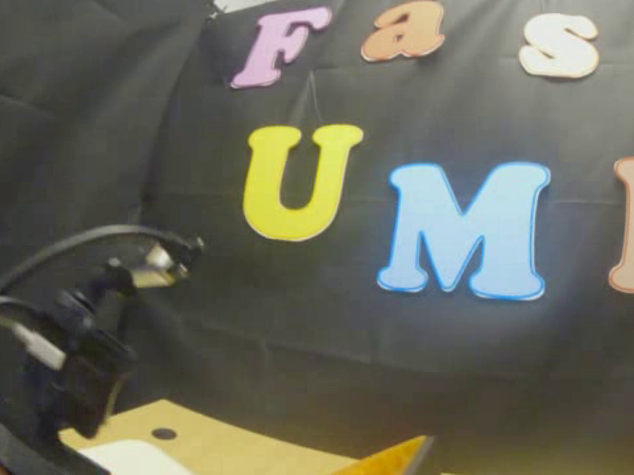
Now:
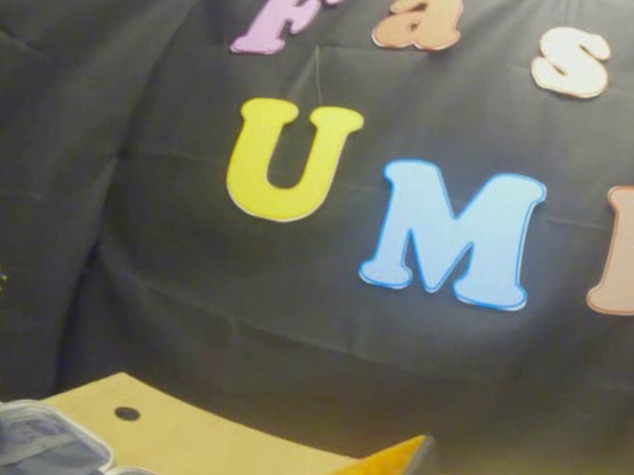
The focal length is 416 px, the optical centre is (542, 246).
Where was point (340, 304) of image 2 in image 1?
[362, 313]
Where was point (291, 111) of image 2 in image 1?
[295, 135]
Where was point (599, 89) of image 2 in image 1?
[590, 67]
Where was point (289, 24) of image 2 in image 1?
[282, 54]
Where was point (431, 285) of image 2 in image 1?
[447, 284]
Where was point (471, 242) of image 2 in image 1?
[481, 235]
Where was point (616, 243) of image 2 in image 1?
[631, 217]
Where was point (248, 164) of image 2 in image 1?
[261, 190]
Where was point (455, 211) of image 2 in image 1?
[462, 207]
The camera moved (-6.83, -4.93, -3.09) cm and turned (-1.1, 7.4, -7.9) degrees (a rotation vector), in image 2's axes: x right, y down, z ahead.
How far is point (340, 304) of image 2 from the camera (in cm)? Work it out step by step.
Same point in image 1: (362, 313)
Lens distortion: too large to triangulate
Depth ≈ 72.2 cm
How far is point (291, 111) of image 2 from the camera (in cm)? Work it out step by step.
Same point in image 1: (295, 135)
Lens distortion: too large to triangulate
Depth ≈ 74.5 cm
